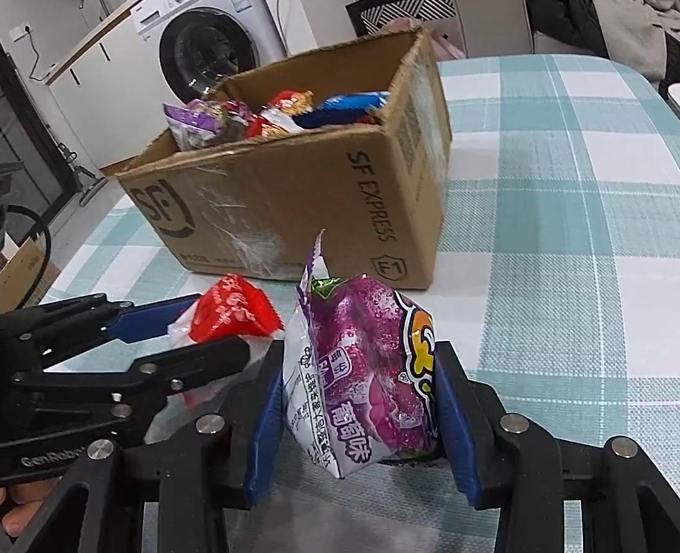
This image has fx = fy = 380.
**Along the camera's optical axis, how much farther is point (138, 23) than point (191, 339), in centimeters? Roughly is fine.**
101

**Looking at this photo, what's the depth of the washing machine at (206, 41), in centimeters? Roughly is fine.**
126

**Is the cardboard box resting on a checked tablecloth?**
Yes, it is.

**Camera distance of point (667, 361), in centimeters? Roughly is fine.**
13

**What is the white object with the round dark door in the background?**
A front-loading washing machine

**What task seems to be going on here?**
Wrapped snacks seem to be being moved between the table and a cardboard box using grippers.

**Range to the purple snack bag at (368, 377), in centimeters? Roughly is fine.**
9

